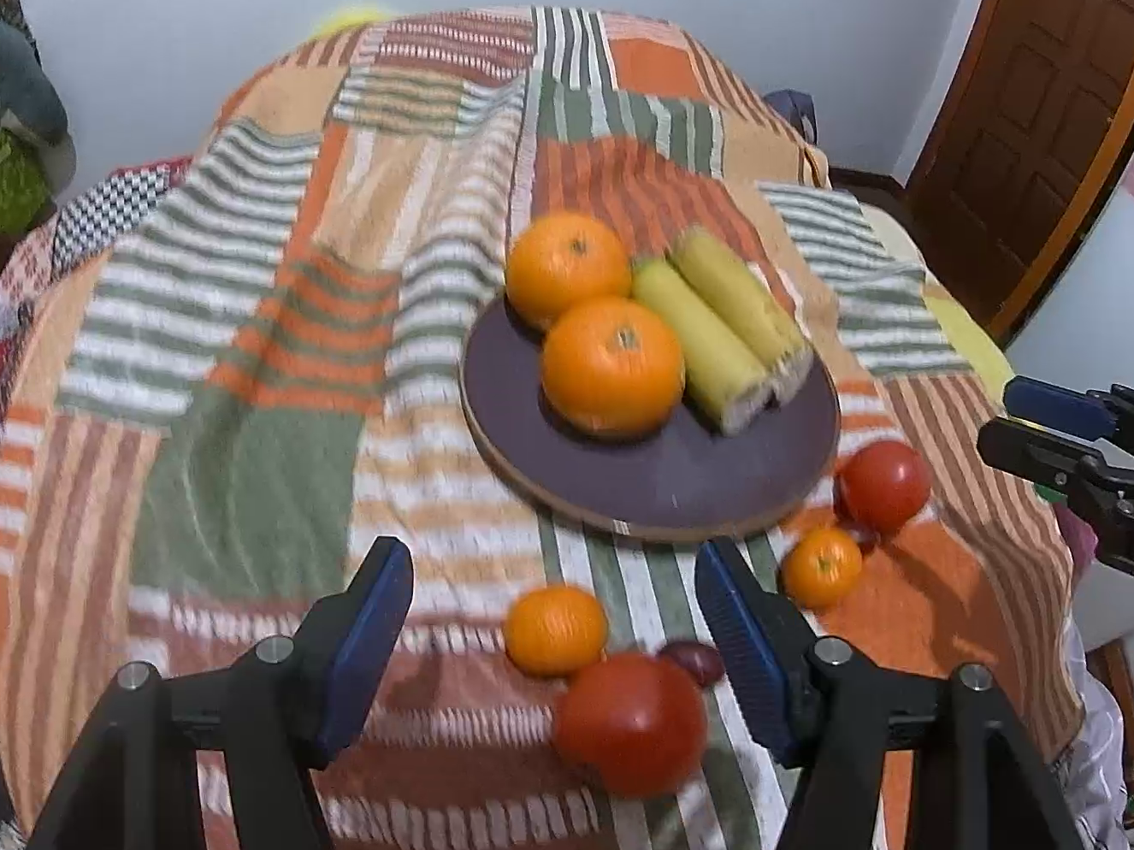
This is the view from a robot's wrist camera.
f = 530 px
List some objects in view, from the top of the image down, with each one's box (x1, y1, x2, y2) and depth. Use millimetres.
large orange fruit: [505, 212, 631, 331], 250 mm
dark round plate: [460, 296, 839, 541], 229 mm
large orange fruit: [540, 298, 686, 439], 215 mm
red tomato: [836, 440, 930, 535], 205 mm
large orange fruit: [505, 585, 608, 677], 162 mm
red tomato: [552, 652, 707, 798], 132 mm

